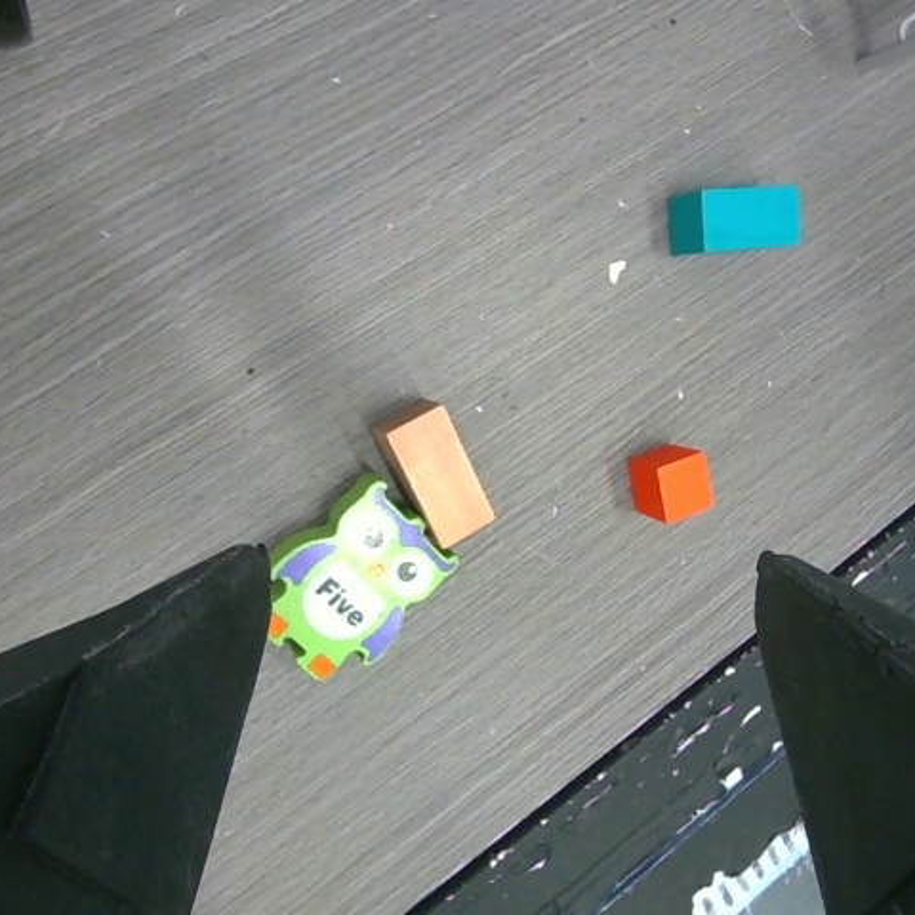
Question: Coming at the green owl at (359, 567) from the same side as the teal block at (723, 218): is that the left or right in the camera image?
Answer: Right.

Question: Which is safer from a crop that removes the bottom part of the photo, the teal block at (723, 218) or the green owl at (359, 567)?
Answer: The teal block.

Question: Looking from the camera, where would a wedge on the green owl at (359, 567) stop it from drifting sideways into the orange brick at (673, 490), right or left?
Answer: Right.

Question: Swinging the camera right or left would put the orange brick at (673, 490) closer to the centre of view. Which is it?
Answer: Right.

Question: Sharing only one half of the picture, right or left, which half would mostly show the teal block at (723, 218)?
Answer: Right.

